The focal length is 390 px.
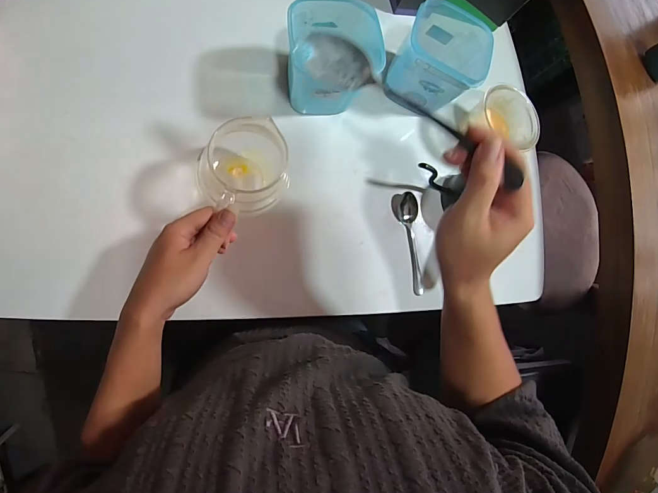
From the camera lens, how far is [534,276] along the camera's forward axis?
0.560 meters

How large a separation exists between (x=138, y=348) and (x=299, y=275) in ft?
0.770

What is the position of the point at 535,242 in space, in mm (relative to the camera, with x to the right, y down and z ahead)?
(336, -10, 562)

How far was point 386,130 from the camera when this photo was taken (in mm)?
521

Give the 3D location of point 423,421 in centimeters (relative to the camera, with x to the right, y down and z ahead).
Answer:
(7.1, 12.0, 24.9)

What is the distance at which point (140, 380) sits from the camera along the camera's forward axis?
12.58 inches

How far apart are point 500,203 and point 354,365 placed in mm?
200

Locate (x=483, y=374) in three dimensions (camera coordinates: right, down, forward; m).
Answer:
(0.149, 0.114, 0.328)

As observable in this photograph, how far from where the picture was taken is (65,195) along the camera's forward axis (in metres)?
0.453

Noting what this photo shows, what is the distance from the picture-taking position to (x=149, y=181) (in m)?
0.473

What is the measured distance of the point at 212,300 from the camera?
47.3 cm

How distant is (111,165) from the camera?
465 millimetres

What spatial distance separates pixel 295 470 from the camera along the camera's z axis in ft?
0.648

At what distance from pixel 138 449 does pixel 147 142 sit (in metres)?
0.399

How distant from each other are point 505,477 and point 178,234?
330 mm

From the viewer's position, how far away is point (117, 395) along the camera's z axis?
30.6 centimetres

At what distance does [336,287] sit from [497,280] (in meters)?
0.247
